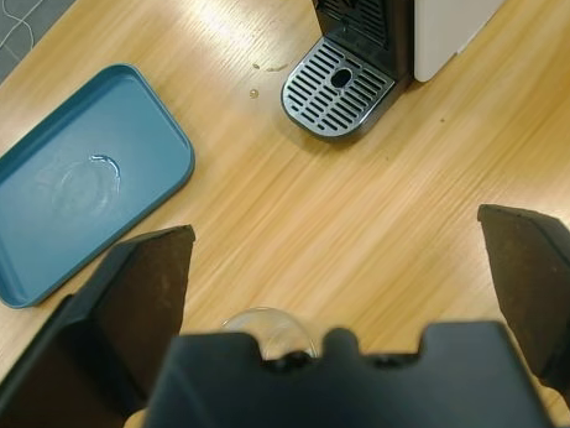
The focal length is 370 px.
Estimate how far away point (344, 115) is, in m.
0.30
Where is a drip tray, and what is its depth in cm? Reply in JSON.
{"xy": [333, 92], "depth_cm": 30.9}
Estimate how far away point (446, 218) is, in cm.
29.5
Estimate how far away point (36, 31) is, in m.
1.55
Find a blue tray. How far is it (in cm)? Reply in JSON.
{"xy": [110, 154], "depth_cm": 37.1}
